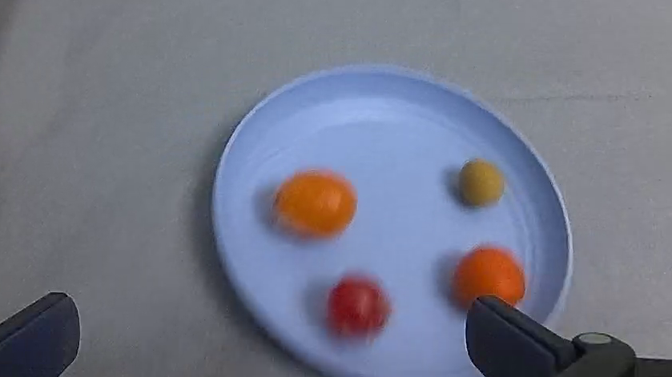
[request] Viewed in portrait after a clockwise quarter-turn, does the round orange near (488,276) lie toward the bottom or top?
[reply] bottom
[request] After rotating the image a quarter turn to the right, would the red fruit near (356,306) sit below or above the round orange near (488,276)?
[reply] above
